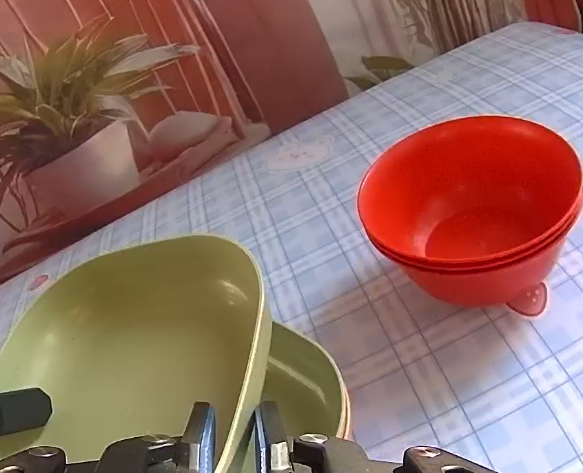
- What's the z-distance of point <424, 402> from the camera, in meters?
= 0.226
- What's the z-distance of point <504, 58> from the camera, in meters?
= 0.453
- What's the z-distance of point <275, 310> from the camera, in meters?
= 0.315
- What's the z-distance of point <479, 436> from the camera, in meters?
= 0.202
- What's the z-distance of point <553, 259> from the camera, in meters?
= 0.218
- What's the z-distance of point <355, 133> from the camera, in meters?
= 0.443
